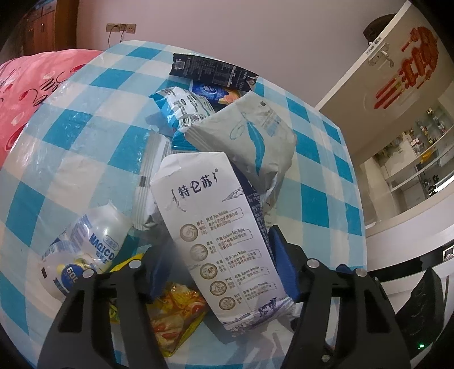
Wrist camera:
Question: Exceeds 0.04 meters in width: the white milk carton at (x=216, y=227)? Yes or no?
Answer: yes

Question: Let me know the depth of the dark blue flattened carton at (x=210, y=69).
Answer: about 0.204 meters

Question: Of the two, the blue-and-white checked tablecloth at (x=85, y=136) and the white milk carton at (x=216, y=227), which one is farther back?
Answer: the blue-and-white checked tablecloth

